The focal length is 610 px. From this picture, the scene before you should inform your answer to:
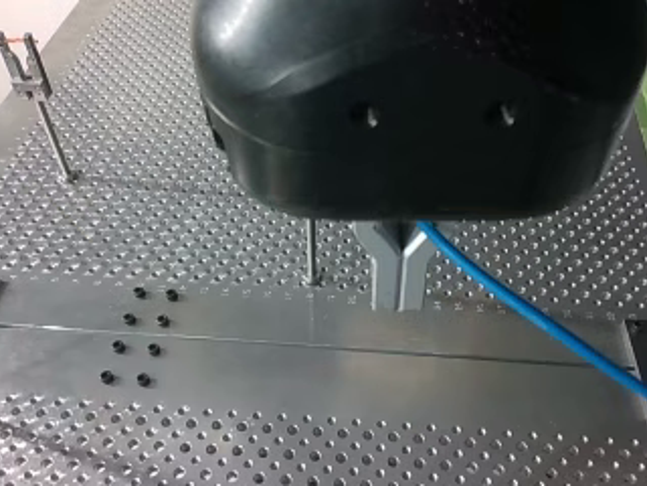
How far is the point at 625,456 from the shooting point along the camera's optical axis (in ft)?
1.543

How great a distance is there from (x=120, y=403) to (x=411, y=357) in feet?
0.801

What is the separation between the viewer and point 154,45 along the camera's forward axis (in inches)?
34.88

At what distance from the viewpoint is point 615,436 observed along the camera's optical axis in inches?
18.88

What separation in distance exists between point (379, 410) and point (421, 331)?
0.089 meters

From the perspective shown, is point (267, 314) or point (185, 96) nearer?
point (267, 314)

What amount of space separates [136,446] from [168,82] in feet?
1.662

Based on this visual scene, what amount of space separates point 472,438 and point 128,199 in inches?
16.85

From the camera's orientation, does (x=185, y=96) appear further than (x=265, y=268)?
Yes

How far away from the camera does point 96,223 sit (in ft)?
2.112

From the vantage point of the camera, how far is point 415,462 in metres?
0.466

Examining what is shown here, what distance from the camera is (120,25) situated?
92.5 cm

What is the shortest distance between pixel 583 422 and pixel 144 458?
0.348 meters

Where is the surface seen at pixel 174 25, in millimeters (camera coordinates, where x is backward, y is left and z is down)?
(-925, 217, -318)

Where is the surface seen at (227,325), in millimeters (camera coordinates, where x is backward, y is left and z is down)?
(-555, 86, 74)

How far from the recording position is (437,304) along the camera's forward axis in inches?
22.41

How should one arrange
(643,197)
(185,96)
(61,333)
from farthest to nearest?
(185,96)
(643,197)
(61,333)

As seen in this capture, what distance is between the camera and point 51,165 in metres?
0.708

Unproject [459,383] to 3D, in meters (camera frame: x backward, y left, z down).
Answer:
(-0.511, -0.115, 0.119)

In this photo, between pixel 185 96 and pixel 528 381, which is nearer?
pixel 528 381

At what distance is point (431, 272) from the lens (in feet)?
1.956

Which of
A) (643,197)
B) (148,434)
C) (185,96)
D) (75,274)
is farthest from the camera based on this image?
(185,96)

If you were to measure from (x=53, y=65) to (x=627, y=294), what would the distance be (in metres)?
0.761
